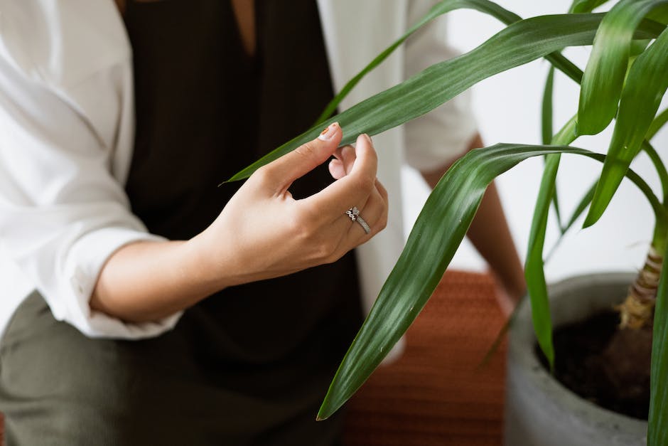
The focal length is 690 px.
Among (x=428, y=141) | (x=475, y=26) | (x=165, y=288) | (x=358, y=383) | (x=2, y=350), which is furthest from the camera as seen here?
(x=475, y=26)

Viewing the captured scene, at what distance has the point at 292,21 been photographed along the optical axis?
2.72 ft

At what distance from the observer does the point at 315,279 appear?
0.94 metres

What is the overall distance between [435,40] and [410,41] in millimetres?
34

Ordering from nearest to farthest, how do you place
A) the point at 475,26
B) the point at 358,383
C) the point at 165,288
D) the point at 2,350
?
the point at 358,383 < the point at 165,288 < the point at 2,350 < the point at 475,26

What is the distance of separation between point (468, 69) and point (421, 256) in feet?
0.43

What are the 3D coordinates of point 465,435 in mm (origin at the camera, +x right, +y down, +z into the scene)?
(204, 331, 1075)

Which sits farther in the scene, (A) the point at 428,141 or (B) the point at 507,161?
(A) the point at 428,141

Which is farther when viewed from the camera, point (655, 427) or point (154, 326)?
point (154, 326)

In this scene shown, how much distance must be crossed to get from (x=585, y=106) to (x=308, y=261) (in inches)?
9.4

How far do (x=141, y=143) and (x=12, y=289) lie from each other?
0.26 m

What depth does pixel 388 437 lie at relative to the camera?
1081 mm

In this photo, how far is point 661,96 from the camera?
41cm

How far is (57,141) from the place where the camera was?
77cm

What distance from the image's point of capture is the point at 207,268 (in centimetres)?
59

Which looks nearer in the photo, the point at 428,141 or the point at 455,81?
the point at 455,81

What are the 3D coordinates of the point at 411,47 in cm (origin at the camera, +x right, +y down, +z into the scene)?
(10, -24, 93)

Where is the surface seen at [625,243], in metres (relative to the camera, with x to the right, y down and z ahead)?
(0.64, 0.05, 1.52)

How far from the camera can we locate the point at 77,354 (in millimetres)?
753

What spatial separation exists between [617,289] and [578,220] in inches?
40.1

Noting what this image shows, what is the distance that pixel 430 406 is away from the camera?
1124 mm

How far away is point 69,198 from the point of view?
0.77 metres

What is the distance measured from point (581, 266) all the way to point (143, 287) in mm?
1122
